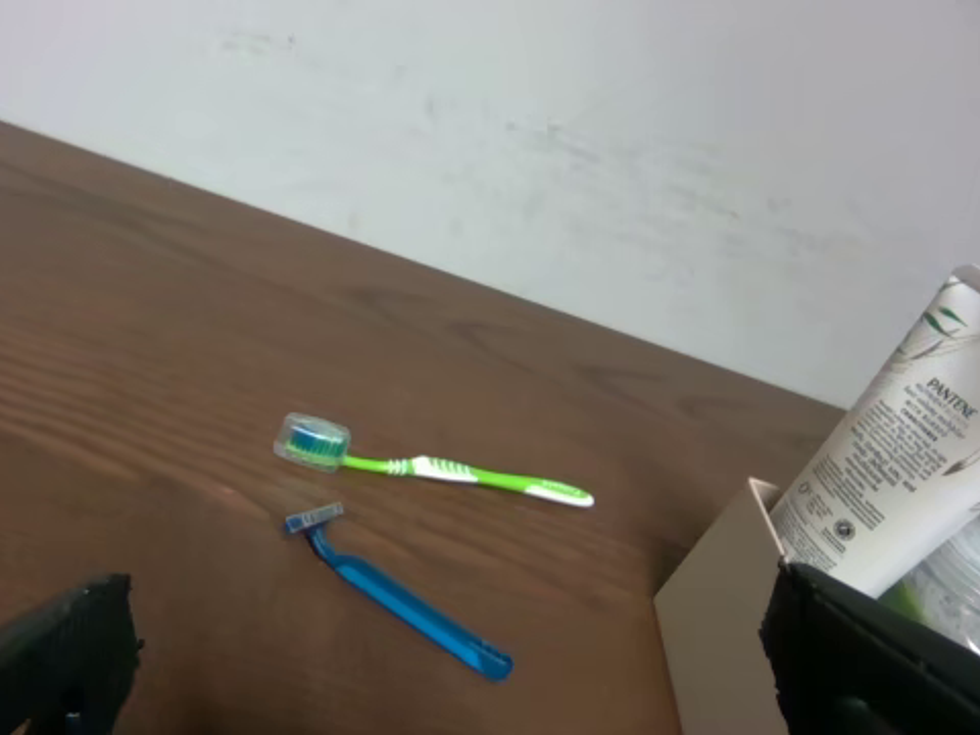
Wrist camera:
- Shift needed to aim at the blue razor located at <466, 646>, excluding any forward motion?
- Right 0.5 inches and down 6.2 inches
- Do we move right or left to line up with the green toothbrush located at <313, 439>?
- Left
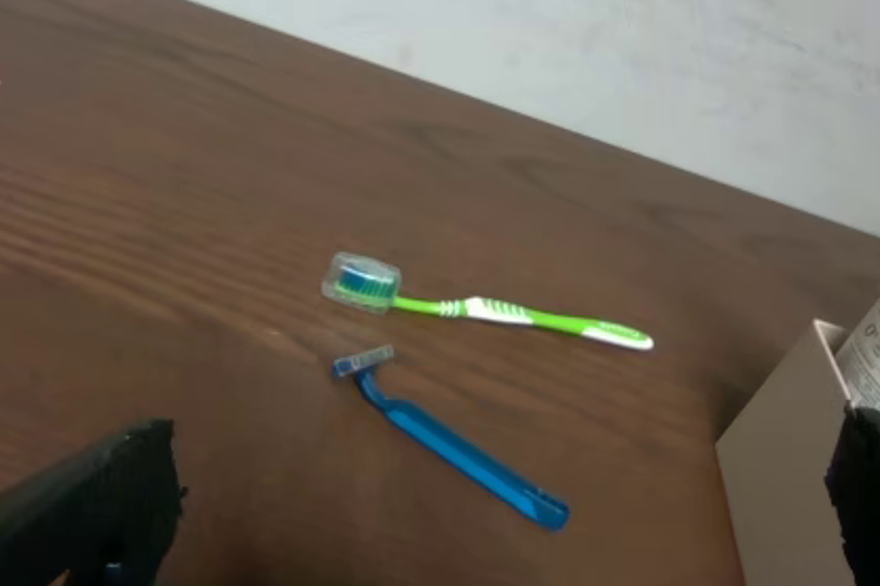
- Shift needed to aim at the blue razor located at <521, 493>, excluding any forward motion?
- Right 0.5 inches and down 6.2 inches
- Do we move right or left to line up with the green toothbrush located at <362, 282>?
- Left
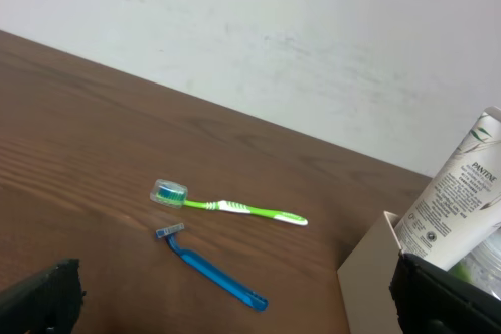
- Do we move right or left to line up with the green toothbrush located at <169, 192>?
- Left
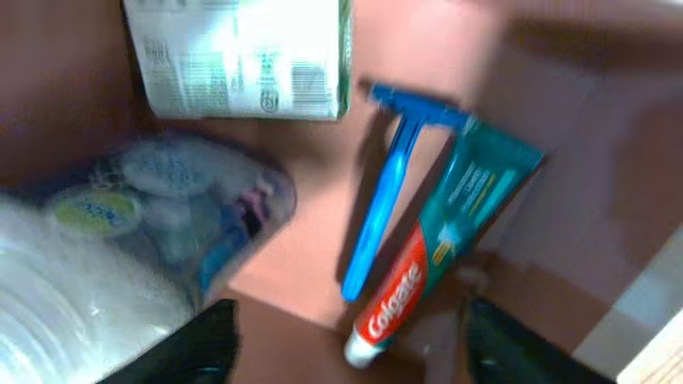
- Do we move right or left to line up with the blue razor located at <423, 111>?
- Right
